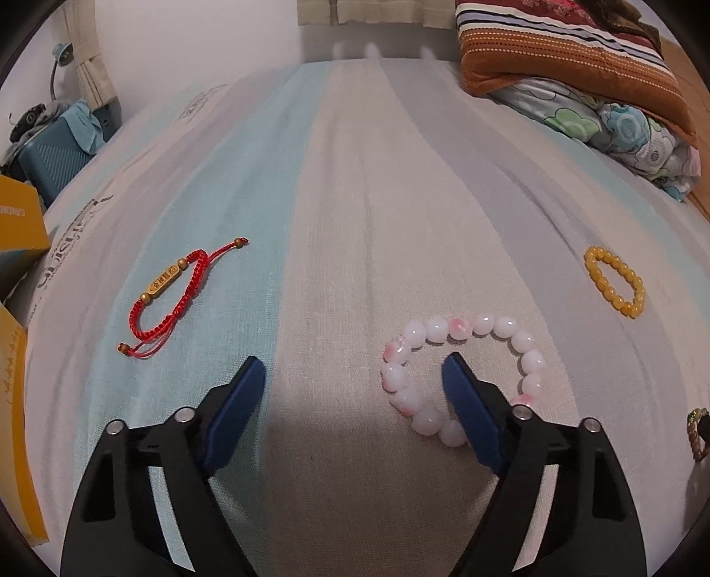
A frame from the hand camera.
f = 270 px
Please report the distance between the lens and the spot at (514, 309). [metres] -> 0.132 metres.
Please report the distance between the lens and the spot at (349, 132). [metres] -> 0.305 metres.
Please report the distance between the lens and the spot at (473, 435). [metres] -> 0.075 metres.
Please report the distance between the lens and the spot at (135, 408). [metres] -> 0.099 metres.
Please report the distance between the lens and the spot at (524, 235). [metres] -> 0.172 metres.
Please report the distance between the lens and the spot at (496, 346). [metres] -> 0.117 metres.
